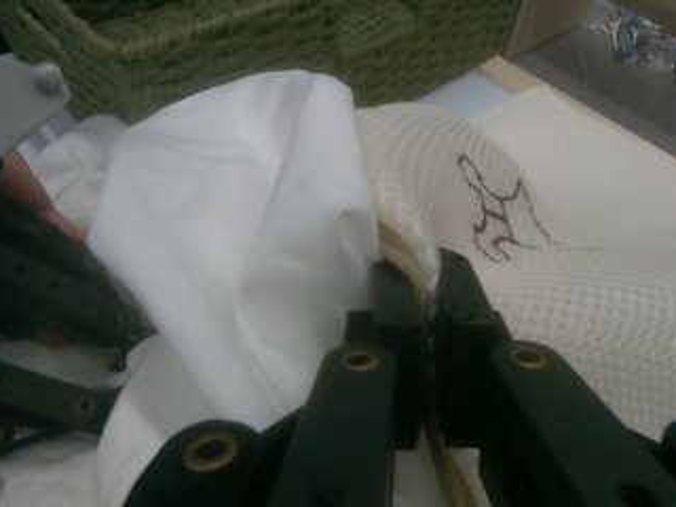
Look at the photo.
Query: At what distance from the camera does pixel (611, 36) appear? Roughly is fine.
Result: The z-distance from the camera to pixel (611, 36) is 181 cm.
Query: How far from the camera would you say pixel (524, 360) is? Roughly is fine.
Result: The range from the camera to pixel (524, 360) is 7 cm.
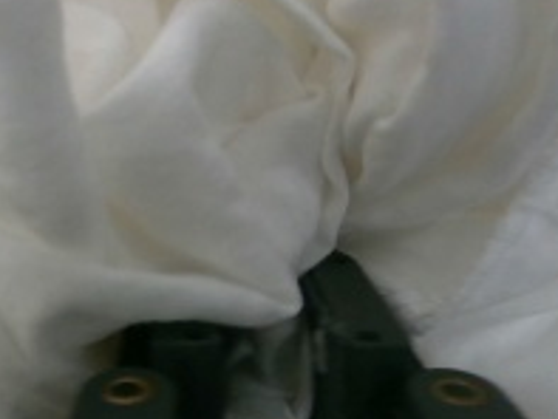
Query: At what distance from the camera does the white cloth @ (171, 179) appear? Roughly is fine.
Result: The z-distance from the camera to the white cloth @ (171, 179) is 9 cm.
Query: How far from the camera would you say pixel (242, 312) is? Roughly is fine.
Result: The range from the camera to pixel (242, 312) is 9 cm.
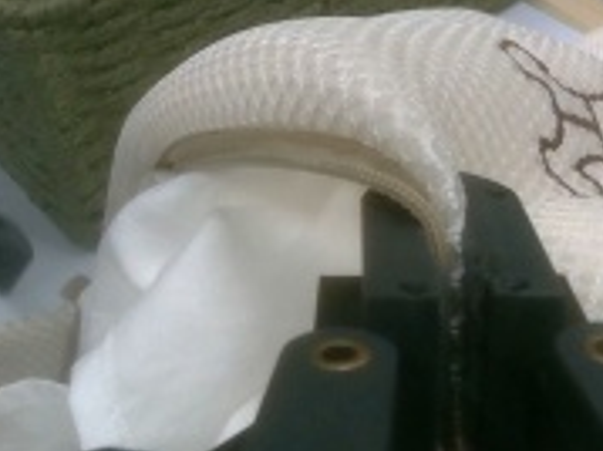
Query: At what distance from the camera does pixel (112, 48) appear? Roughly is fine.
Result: The z-distance from the camera to pixel (112, 48) is 28 cm.
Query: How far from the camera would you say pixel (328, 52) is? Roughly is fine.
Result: The range from the camera to pixel (328, 52) is 12 cm.
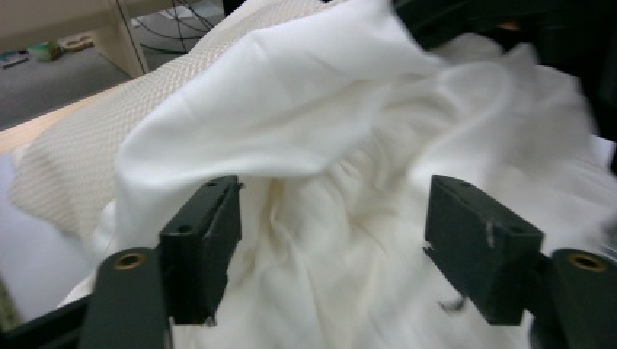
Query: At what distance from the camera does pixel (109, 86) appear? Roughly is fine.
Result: The z-distance from the camera to pixel (109, 86) is 161 cm.
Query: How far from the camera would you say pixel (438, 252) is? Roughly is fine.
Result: The range from the camera to pixel (438, 252) is 9 cm.
